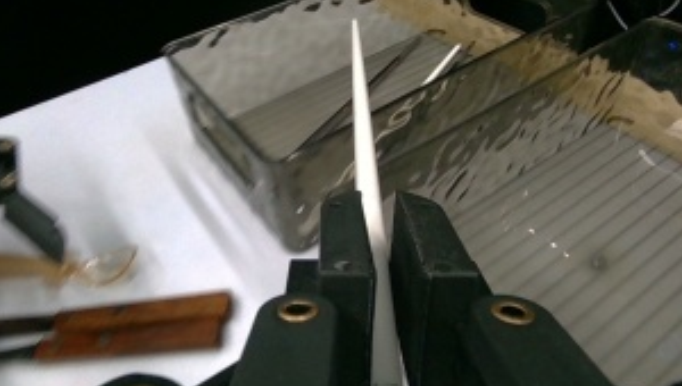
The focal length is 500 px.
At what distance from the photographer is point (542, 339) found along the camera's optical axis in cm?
6.2

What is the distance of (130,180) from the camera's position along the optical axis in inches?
13.98

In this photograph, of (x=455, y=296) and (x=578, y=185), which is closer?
(x=455, y=296)

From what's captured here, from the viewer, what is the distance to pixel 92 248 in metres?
0.312

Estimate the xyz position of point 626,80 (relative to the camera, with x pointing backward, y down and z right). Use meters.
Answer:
(-0.342, -0.077, 0.195)

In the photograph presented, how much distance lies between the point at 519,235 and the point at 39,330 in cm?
27.6

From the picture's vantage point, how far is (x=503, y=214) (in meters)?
0.306

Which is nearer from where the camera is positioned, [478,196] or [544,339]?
[544,339]

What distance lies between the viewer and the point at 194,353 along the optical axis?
0.840 feet

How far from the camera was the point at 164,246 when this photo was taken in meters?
0.310

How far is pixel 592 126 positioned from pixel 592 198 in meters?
0.070

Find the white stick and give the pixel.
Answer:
(362, 116)

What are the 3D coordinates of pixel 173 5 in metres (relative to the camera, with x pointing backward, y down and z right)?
(-0.628, -0.241, -0.215)

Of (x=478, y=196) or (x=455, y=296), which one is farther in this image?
(x=478, y=196)

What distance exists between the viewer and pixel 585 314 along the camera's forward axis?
0.256 meters

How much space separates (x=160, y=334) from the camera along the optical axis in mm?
255

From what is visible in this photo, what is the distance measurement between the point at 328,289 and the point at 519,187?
275 millimetres

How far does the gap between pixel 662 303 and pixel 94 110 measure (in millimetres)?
432
